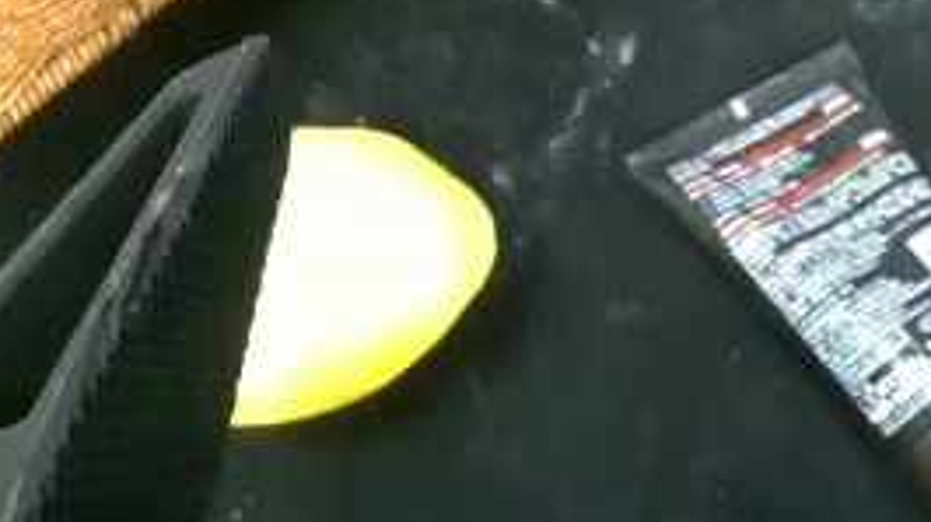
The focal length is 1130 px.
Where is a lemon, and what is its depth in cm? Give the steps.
Position in the image: (355, 278)
Opposite edges: (349, 405), (405, 141)
Size in pixels = √((405 - 349)² + (405 - 141)²) = 270 px
True size ≈ 6.0 cm
Depth = focal length × true size / size in pixels = 1130 × 6.0 / 270 = 25.1 cm
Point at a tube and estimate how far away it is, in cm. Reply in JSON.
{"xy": [866, 278], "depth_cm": 28.5}
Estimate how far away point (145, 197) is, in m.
0.10
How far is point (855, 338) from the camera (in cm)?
27.7
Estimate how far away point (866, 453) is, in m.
0.30
